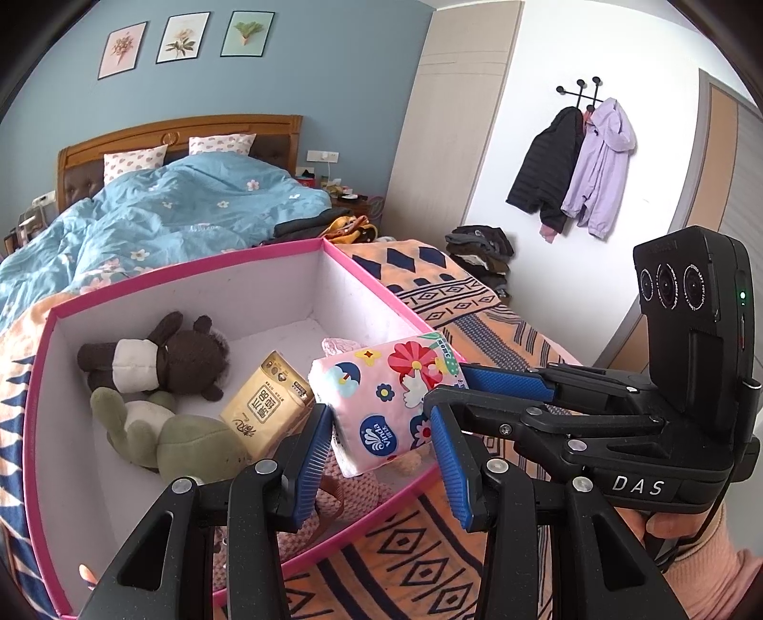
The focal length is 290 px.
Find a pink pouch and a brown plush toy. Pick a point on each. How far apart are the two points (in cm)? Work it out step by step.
Pink pouch: at (375, 388), depth ≈ 12.7 cm
Brown plush toy: at (176, 360), depth ≈ 20.2 cm
Difference in the image plane ≈ 17.1 cm
Depth difference = 20.2 - 12.7 = 7.5 cm
Total distance = √(difference in the image plane² + depth difference²) = √(17.1² + 7.5²) = 18.7 cm
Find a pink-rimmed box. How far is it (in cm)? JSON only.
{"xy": [282, 298], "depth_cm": 30.5}
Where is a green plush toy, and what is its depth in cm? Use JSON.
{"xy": [197, 446], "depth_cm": 14.5}
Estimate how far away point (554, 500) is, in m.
0.063
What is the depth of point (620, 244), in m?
0.989
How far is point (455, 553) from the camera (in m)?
0.182
